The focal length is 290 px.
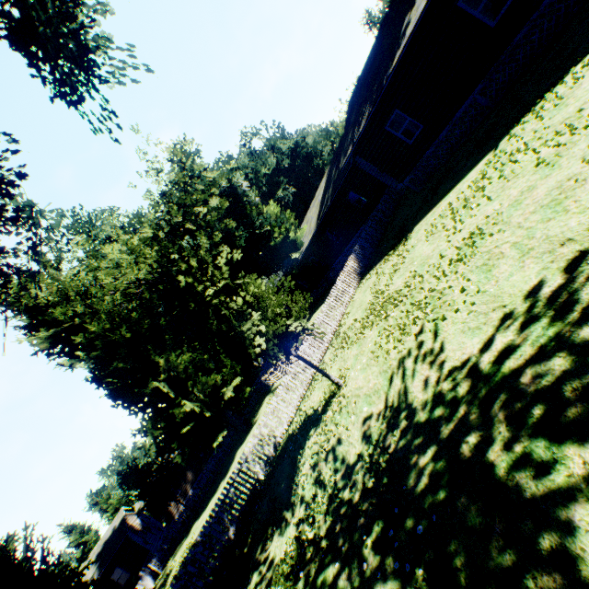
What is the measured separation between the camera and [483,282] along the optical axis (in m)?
5.95

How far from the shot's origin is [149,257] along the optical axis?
101 feet

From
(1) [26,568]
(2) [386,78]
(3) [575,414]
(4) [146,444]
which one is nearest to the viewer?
(3) [575,414]

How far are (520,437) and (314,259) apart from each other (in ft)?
102

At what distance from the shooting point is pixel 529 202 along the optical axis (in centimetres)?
581

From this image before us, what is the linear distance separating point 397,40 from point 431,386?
1438 cm

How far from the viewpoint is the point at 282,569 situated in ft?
22.9

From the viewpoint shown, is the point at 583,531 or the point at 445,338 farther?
the point at 445,338

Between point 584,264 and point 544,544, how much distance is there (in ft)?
10.9

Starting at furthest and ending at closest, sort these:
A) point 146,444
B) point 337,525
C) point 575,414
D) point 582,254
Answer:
1. point 146,444
2. point 337,525
3. point 582,254
4. point 575,414

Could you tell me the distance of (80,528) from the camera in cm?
5862

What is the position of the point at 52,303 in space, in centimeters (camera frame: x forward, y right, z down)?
(2533, -2078, 75)

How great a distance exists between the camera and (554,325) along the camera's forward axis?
12.5ft

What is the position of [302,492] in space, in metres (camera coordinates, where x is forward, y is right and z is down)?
(8.22, 0.22, 5.53)

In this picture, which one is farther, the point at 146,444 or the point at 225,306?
the point at 146,444

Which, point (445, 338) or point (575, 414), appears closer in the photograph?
point (575, 414)

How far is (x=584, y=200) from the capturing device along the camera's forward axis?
4.47m

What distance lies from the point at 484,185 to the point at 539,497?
322 inches

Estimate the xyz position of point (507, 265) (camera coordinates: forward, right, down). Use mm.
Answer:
(5457, 3948, -537)

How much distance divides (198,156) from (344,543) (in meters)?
34.9

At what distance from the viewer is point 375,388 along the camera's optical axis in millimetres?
7785

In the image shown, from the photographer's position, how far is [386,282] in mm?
12297

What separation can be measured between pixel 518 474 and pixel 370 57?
67.8ft
